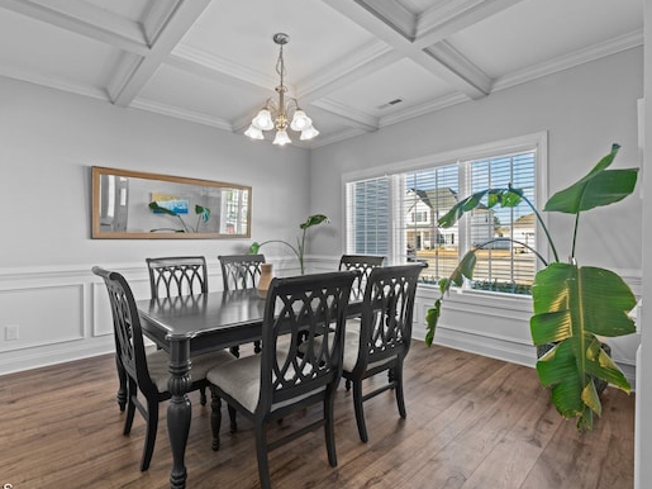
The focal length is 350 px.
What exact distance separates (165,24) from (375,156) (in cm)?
285

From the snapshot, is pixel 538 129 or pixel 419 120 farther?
pixel 419 120

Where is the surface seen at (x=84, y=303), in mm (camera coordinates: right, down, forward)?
(-2386, 578, 3260)

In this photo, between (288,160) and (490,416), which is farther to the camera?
(288,160)

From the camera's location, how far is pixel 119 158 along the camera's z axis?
11.5ft

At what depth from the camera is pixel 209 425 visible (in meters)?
2.15

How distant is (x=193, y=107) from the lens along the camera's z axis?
3.83 metres

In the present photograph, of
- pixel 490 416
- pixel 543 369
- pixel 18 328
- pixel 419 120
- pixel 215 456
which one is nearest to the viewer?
pixel 543 369

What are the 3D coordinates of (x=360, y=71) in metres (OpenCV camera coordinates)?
(0.28, -1.45, 2.94)

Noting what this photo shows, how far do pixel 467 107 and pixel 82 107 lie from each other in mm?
3857

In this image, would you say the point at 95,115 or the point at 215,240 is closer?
the point at 95,115

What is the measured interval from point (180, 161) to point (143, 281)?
4.70 feet

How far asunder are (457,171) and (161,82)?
3130 mm

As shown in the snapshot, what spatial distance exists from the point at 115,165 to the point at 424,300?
3.63 metres

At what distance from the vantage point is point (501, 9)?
7.21 ft

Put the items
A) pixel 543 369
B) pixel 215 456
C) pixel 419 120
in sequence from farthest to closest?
pixel 419 120 → pixel 215 456 → pixel 543 369

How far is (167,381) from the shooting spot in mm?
1662

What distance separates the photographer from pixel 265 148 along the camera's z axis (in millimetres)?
4788

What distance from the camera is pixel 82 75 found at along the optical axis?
3.04 meters

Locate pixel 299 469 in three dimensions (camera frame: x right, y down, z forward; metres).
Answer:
(-0.14, 1.15, 1.78)

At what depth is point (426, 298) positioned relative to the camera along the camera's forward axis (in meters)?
3.98

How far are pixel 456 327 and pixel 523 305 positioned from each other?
69cm

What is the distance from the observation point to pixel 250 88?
319 cm
